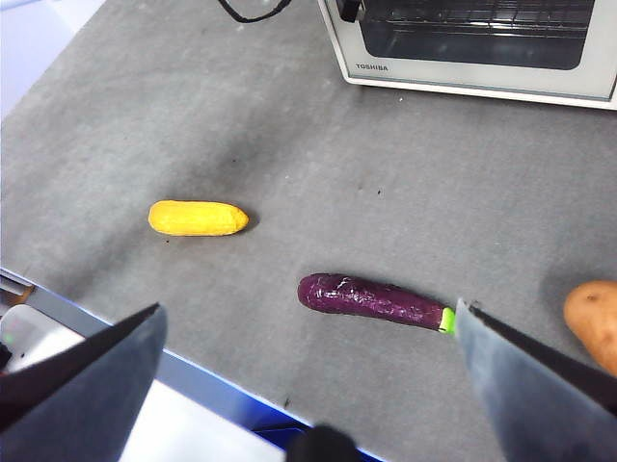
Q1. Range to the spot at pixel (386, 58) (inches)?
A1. 19.9 inches

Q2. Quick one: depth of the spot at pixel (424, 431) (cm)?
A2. 5.4 centimetres

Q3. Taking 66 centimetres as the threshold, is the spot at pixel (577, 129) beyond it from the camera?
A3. no

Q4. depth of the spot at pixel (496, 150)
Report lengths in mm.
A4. 480 millimetres

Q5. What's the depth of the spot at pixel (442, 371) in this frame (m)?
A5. 0.392 metres

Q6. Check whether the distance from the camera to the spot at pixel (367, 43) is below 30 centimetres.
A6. no

